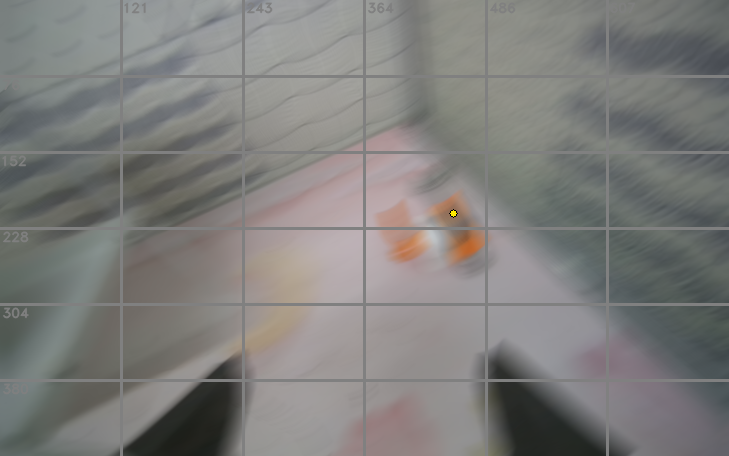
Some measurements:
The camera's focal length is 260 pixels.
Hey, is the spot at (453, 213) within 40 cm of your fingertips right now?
yes
